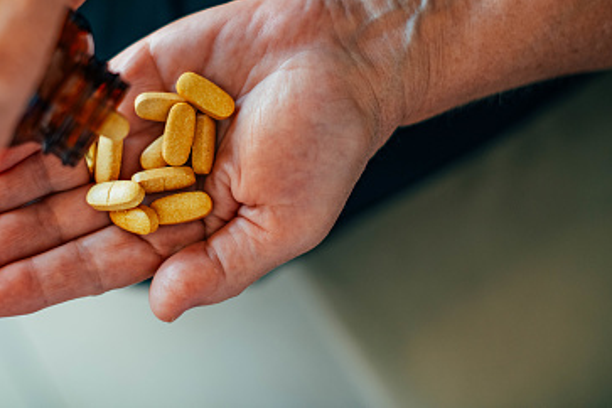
(1) What's the spatial distance between the vitamin capsule at (179, 134) and the oblong tablet at (166, 179)?
Options: 28 mm | 17 mm
Solution: 17 mm
(2) What's the spatial distance between the tilted pill bottle at (66, 96) and the spot at (378, 32)?
Options: 260 mm | 136 mm
Solution: 136 mm
(3) What's the spatial distance between the spot at (334, 152) and the spot at (531, 243)?
Options: 133 mm | 197 mm | 90 mm
Solution: 133 mm
(4) Let me know the depth of the spot at (334, 152).
Options: 306 mm | 189 mm
Solution: 306 mm
(5) the tilted pill bottle at (66, 96) further from lens than the spot at (531, 243)
Options: No | Yes
Solution: No
